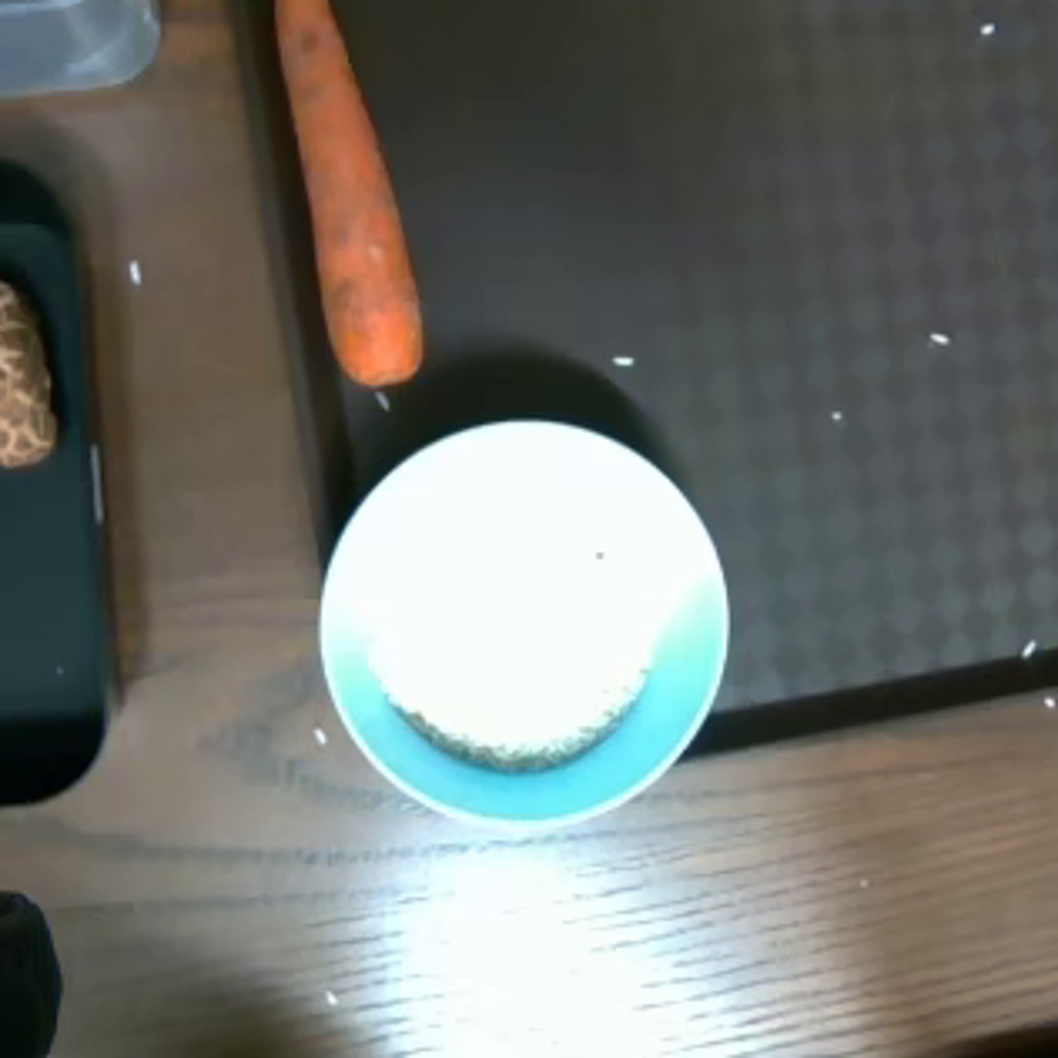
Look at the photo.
If the white bowl at pixel x=530, y=510 were picked up and set down at the carrot at pixel x=366, y=269, which way would it have moved across the image: left or right?
=> left
Is the white bowl at pixel x=530, y=510 too wide for the robot's fingers, which open to 200 mm? (yes/no)
=> no
With respect to the carrot at pixel x=366, y=269, does the white bowl at pixel x=530, y=510 appear down or up in the frame?
=> down
